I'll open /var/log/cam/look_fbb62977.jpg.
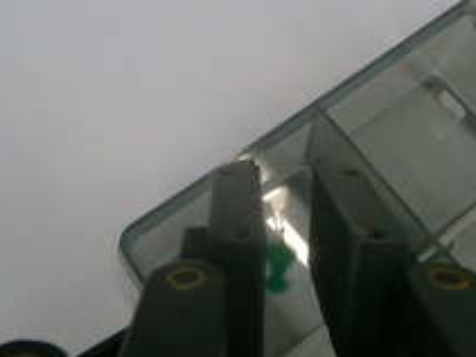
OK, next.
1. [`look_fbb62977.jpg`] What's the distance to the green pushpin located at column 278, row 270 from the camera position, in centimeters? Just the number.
15.6
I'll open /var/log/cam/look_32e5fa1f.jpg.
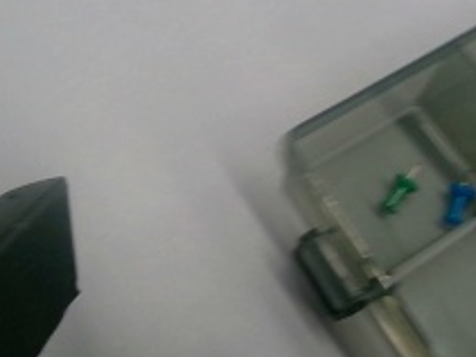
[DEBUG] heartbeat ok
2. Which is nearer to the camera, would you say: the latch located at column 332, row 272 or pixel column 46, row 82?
latch located at column 332, row 272
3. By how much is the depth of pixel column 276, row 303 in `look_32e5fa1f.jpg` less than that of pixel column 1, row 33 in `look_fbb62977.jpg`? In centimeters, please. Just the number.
3.1
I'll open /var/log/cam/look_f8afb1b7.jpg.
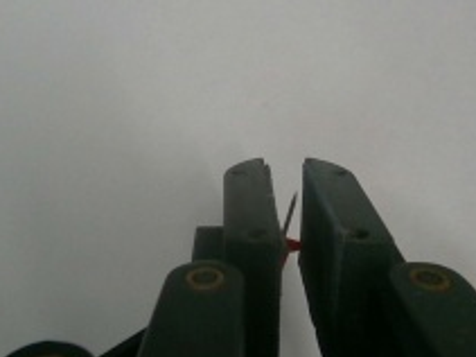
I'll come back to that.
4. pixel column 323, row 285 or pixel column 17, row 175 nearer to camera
pixel column 323, row 285
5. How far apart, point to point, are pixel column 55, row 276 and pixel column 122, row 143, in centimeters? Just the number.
4.2
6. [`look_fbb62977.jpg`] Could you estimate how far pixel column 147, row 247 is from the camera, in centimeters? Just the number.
12.6
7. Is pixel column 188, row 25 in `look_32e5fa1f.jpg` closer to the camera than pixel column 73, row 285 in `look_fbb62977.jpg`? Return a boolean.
False
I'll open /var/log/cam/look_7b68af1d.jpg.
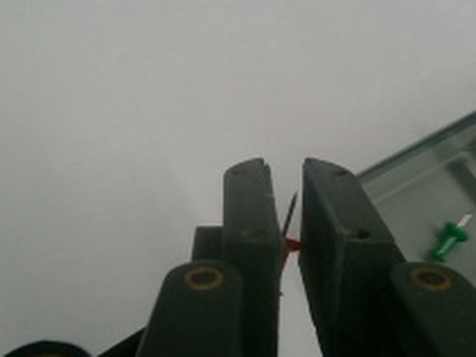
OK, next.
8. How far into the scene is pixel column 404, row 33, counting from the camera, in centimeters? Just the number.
21.0
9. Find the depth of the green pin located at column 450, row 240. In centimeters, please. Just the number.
17.2
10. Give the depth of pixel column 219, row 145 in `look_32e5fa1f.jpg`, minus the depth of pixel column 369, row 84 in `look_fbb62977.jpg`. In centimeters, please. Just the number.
3.6
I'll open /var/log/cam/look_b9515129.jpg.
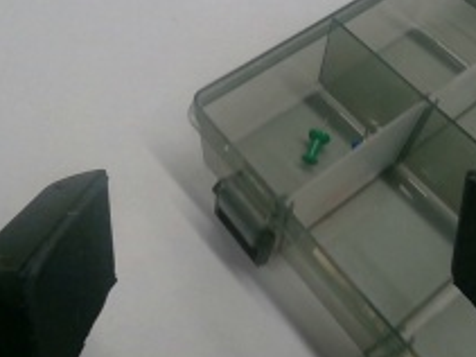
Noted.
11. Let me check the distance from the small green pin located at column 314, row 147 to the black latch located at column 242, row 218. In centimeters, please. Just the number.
5.3
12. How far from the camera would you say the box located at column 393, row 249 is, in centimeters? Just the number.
18.2
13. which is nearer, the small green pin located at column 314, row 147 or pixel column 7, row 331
pixel column 7, row 331
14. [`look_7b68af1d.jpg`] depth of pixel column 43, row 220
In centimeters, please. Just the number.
18.1
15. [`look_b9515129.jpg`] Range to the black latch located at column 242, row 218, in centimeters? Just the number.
15.9
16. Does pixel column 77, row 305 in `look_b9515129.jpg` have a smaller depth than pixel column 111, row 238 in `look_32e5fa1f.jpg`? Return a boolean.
True
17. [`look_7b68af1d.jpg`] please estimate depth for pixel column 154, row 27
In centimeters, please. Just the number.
21.2
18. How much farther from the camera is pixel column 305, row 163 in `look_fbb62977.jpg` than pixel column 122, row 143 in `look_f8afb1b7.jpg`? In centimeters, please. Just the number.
2.5
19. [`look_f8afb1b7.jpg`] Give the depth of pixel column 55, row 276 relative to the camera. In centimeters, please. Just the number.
13.6
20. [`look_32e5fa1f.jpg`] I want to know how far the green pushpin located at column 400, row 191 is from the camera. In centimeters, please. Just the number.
17.5
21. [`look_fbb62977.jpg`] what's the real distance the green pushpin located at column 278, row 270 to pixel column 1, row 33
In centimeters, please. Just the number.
14.5
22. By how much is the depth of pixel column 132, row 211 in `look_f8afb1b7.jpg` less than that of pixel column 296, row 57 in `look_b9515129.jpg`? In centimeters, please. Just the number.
4.7
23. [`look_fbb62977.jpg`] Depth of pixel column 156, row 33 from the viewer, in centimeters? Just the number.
19.4
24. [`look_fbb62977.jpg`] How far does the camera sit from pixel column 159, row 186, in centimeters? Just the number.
17.2
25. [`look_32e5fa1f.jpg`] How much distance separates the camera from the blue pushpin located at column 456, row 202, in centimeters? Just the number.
17.3
